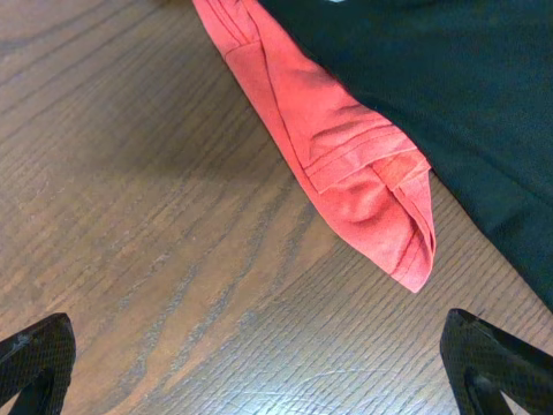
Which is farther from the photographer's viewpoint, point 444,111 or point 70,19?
point 70,19

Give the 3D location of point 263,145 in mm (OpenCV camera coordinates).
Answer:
(-9, -40, 241)

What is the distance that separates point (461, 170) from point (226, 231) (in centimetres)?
14.6

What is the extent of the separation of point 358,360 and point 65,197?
212 millimetres

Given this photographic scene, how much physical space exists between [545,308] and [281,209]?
16.4 cm

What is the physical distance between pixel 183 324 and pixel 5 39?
238 mm

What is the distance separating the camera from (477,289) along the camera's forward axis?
22.7 cm

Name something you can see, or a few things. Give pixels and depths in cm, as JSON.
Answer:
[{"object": "red cloth", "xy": [350, 173], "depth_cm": 21.7}, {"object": "black garment", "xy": [489, 115], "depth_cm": 23.1}]

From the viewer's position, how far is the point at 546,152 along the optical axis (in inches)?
9.10

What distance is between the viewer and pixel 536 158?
230mm

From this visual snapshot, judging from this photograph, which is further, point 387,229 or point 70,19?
point 70,19

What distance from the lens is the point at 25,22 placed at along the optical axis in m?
0.255

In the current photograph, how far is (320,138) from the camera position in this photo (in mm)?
223

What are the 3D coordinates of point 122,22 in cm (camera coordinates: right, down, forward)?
(-10.8, -13.0, 25.5)

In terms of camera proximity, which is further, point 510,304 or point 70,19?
point 70,19

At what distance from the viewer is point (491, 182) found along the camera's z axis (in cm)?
22.9

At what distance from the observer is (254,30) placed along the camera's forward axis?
24.2cm

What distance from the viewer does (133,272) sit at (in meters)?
0.232
